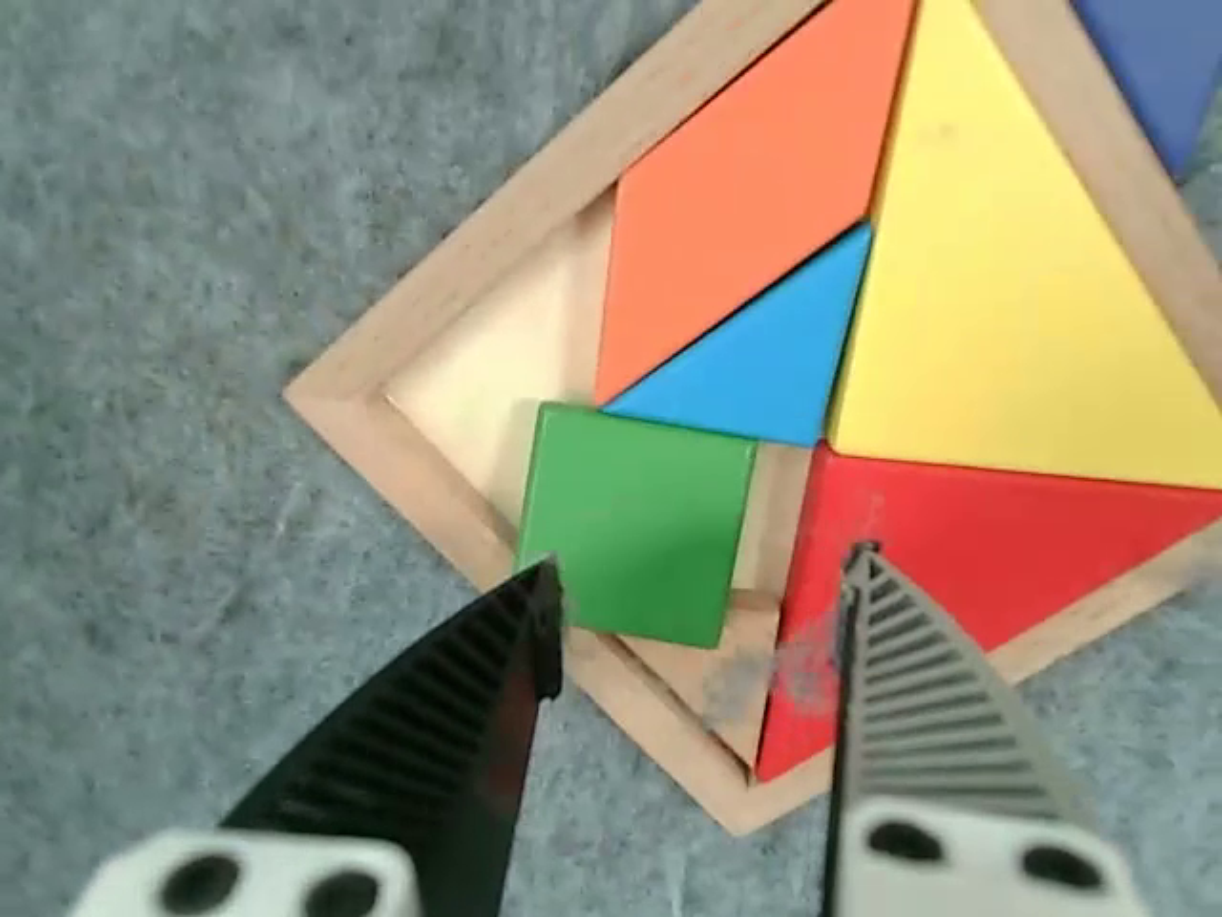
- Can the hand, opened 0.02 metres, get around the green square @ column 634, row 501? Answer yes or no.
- No
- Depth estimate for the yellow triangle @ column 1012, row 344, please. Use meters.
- Approximately 0.13 metres
